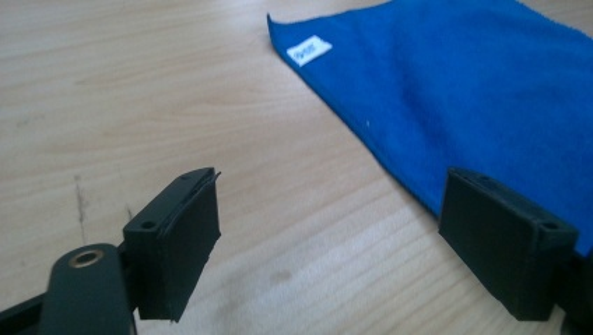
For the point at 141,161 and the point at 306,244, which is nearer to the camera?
the point at 306,244

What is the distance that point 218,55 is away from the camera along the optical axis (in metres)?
0.234

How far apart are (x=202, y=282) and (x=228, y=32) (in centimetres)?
20.3

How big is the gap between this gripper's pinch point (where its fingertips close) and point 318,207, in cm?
5.1

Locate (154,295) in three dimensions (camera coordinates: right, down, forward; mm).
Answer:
(-32, 29, 68)

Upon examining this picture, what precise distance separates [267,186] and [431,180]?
95 millimetres

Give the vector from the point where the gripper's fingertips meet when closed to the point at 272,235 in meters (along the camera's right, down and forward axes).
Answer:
(-0.022, 0.026, 0.038)

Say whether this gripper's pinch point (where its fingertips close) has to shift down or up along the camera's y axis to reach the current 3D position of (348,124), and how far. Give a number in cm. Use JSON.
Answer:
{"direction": "up", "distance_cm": 3.6}

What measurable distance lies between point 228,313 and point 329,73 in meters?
0.175

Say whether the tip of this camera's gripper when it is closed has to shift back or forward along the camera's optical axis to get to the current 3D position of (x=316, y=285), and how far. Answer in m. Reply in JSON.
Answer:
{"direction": "forward", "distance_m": 0.025}

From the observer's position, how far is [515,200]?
74 millimetres

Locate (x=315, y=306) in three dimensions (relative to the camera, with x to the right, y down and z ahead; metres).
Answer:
(0.008, 0.061, 0.133)

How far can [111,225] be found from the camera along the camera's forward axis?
0.481 feet

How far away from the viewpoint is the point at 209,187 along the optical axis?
0.090 metres

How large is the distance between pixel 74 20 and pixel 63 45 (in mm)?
36

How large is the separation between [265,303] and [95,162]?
0.396ft

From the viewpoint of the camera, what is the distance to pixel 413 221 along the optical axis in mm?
163

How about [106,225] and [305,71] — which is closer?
[106,225]

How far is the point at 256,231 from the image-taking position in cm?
15.2

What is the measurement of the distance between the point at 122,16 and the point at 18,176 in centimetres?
16.5

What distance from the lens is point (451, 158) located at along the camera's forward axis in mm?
187

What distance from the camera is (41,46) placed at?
221 mm

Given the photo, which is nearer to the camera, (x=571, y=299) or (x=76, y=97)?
(x=571, y=299)

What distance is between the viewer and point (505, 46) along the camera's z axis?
0.261m

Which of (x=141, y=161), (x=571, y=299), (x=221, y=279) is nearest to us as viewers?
(x=571, y=299)

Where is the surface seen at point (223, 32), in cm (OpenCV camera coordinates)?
(-6.2, -11.3, 25.3)

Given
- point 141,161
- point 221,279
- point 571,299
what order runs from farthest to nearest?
1. point 141,161
2. point 221,279
3. point 571,299
